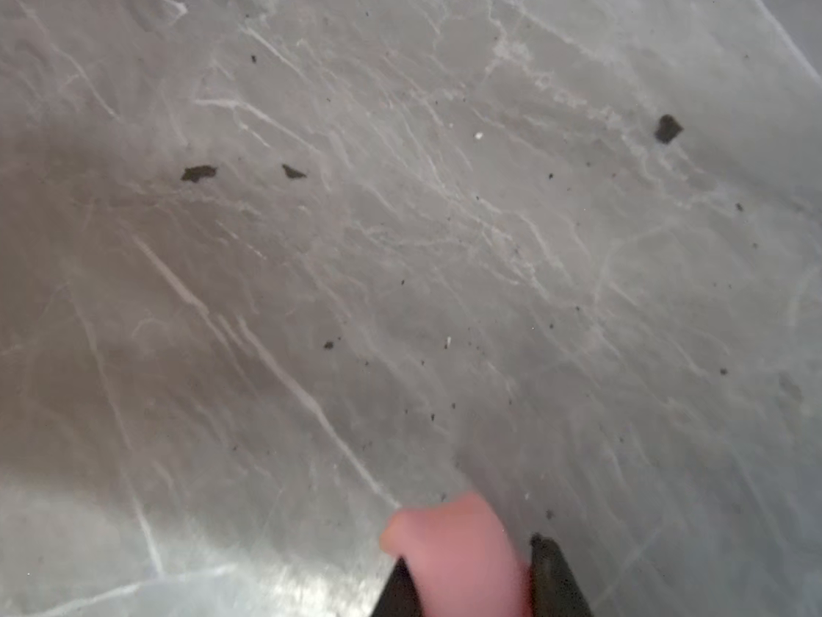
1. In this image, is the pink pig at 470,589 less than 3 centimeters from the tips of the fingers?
Yep
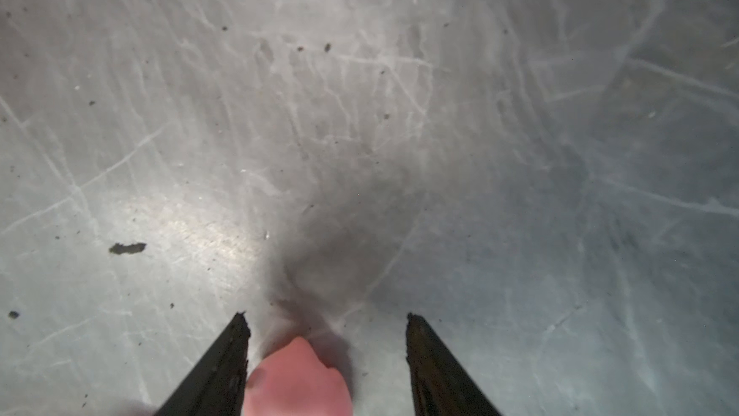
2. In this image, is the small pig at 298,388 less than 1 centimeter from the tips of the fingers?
Nope
